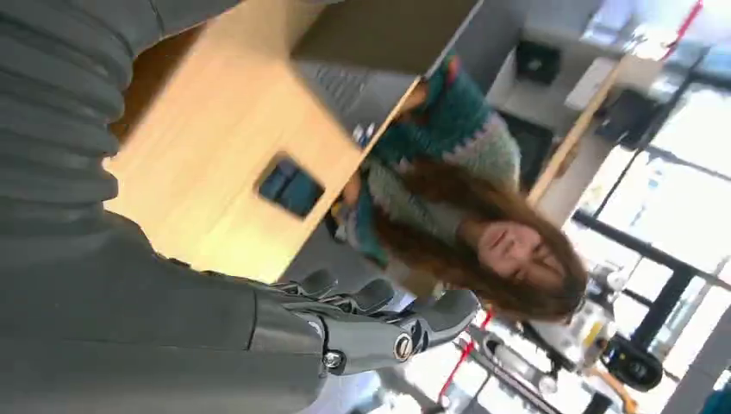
Q: How far is point <441, 48> from point <584, 364>?
A: 283.2 centimetres B: 173.4 centimetres C: 106.1 centimetres
A: B
Q: Which sits further from the lens, point <441, 48> or point <584, 364>?
A: point <584, 364> B: point <441, 48>
A: A
